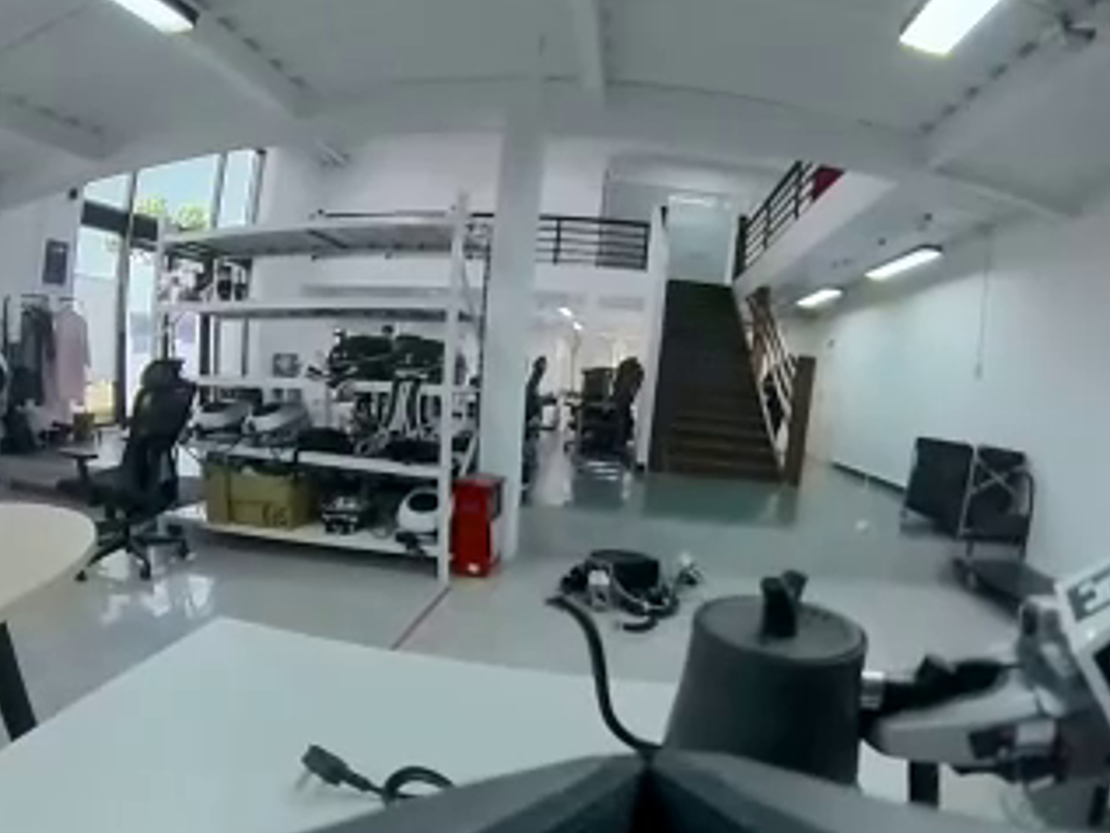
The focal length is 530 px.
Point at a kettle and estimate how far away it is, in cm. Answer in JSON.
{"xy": [768, 677], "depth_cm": 24.0}
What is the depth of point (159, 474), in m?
2.185
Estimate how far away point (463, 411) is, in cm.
305.9
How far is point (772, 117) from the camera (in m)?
2.676
